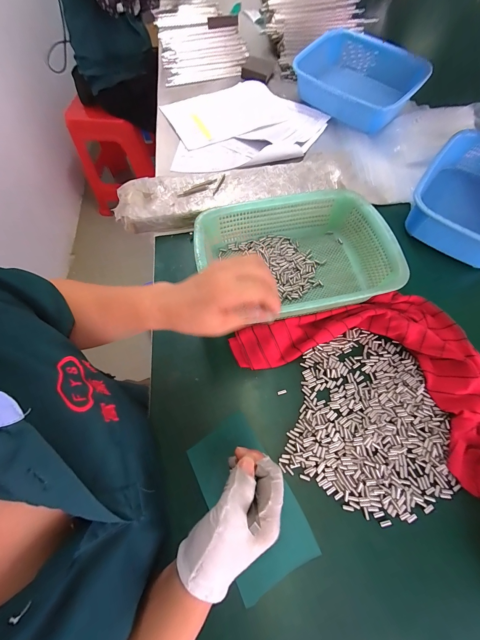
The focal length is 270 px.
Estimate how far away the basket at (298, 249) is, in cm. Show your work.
Endpoints: (197, 271), (395, 235)
Physical size ≈ 33.2 cm
Apparent size = √((395 − 197)² + (271 − 235)²) = 201 px
Depth = focal length × physical size ÷ apparent size = 270 × 33.2 ÷ 201 = 44.6 cm
